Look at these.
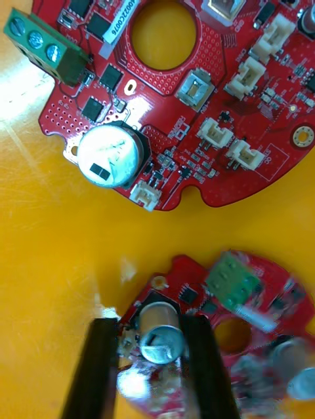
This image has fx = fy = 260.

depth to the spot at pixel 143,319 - 10.3cm
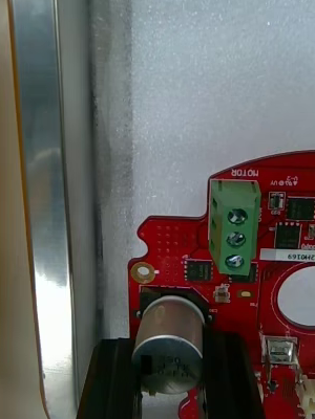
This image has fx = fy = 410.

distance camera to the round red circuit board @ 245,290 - 12.5cm
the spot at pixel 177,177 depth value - 13.9cm
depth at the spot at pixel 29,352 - 17.9cm
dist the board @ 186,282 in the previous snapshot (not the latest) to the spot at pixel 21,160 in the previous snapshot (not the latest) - 7.7cm
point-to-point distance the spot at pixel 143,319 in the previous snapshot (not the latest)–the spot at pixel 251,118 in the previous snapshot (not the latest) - 8.3cm
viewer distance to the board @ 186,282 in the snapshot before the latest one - 10.4cm
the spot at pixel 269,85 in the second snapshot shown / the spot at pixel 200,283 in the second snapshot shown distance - 6.5cm
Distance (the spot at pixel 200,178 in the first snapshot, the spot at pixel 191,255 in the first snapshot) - 3.7cm
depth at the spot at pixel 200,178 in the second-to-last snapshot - 8.1cm
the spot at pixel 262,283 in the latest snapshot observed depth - 12.4cm
